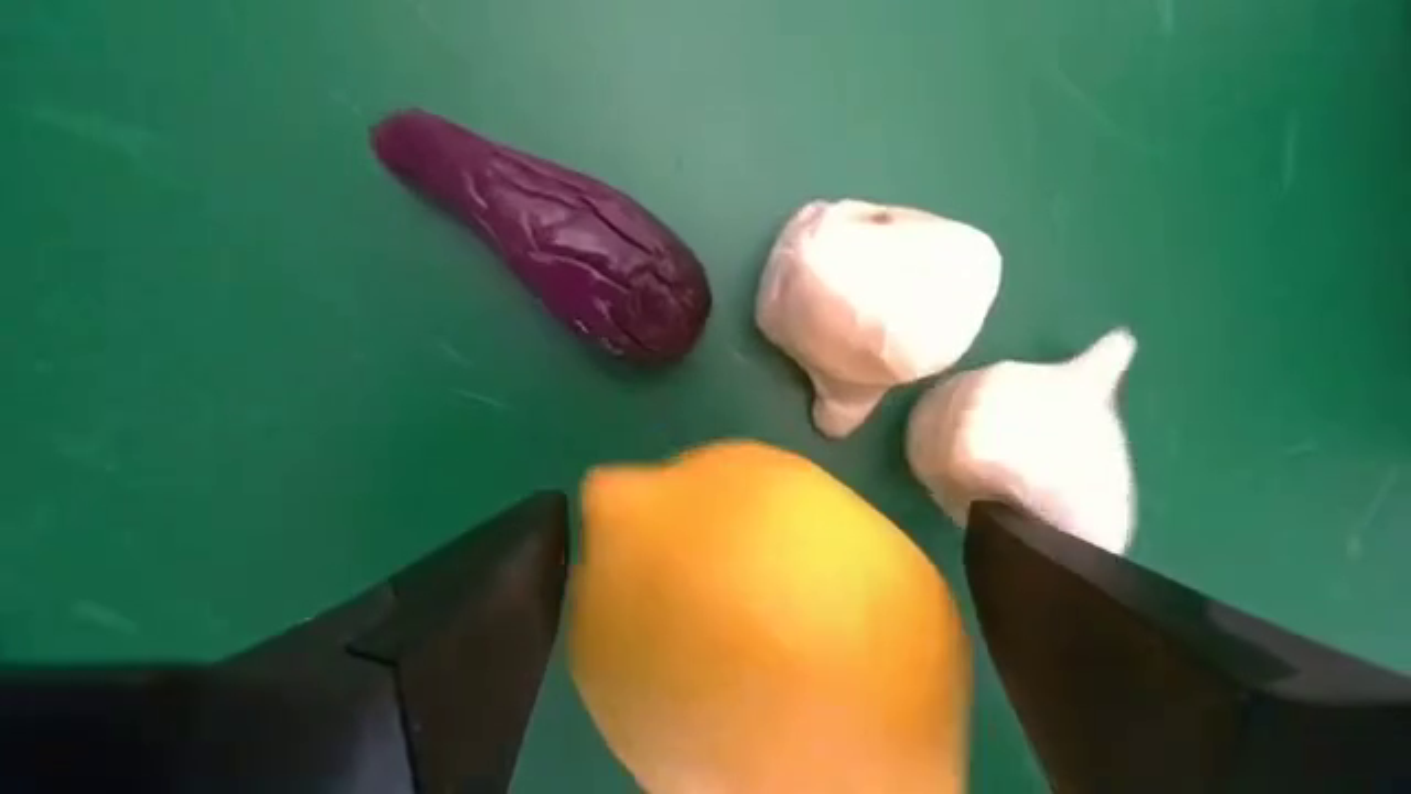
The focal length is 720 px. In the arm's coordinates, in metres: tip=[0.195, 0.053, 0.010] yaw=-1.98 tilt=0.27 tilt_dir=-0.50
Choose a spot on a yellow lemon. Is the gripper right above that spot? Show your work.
Yellow lemon: at (772, 647)
Spot straight below the gripper: (775, 521)
Error right in the image ≈ -0.003 m
Error up in the image ≈ -0.009 m
Image right, in the arm's axes = (cos(yaw), sin(yaw)) = (cos(-1.98), sin(-1.98)) = (-0.398, -0.917)
Image up, in the arm's axes = (-sin(yaw), cos(yaw)) = (0.917, -0.398)
Move = error right × image right + error up × image up = -0.003 × (-0.398, -0.917) + (-0.009) × (0.917, -0.398) = (-0.007, 0.006) m
Target = tip + move = (0.195, 0.053) + (-0.007, 0.006) = (0.188, 0.059) m
Length of the move = √((-0.007)² + 0.006²) = 0.009 m
Lined up (within 0.02 m)? 0.009 < 0.02, so yes
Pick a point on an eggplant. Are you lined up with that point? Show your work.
Eggplant: at (609, 267)
Spot straight below the gripper: (775, 521)
Error right in the image ≈ -0.025 m
Error up in the image ≈ 0.038 m
Image right, in the arm's axes = (cos(yaw), sin(yaw)) = (cos(-1.98), sin(-1.98)) = (-0.398, -0.917)
Image up, in the arm's axes = (-sin(yaw), cos(yaw)) = (0.917, -0.398)
Move = error right × image right + error up × image up = -0.025 × (-0.398, -0.917) + 0.038 × (0.917, -0.398) = (0.045, 0.008) m
Target = tip + move = (0.195, 0.053) + (0.045, 0.008) = (0.240, 0.061) m
Length of the move = √(0.045² + 0.008²) = 0.046 m
Lined up (within 0.02 m)? 0.046 ≥ 0.02, so no
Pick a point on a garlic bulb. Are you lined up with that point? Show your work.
Garlic bulb: at (878, 285)
Spot straight below the gripper: (775, 521)
Error right in the image ≈ 0.014 m
Error up in the image ≈ 0.036 m
Image right, in the arm's axes = (cos(yaw), sin(yaw)) = (cos(-1.98), sin(-1.98)) = (-0.398, -0.917)
Image up, in the arm's axes = (-sin(yaw), cos(yaw)) = (0.917, -0.398)
Move = error right × image right + error up × image up = 0.014 × (-0.398, -0.917) + 0.036 × (0.917, -0.398) = (0.027, -0.027) m
Target = tip + move = (0.195, 0.053) + (0.027, -0.027) = (0.222, 0.026) m
Length of the move = √(0.027² + (-0.027)²) = 0.038 m
Lined up (within 0.02 m)? 0.038 ≥ 0.02, so no
